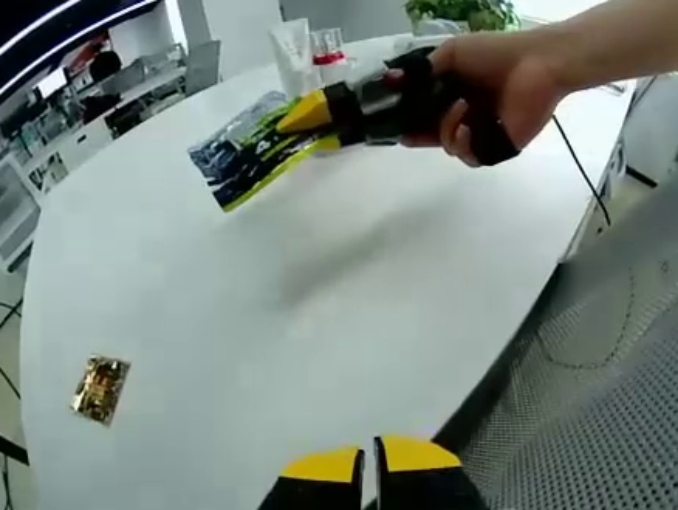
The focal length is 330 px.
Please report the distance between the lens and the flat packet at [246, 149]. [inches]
9.7 in, roughly.
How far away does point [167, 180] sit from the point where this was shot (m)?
0.477 m.
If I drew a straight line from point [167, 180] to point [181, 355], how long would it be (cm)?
35.1 cm or so.
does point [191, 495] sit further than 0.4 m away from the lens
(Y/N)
N
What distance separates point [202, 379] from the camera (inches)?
Roughly 8.7 in.
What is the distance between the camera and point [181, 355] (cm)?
Around 23.7 cm.
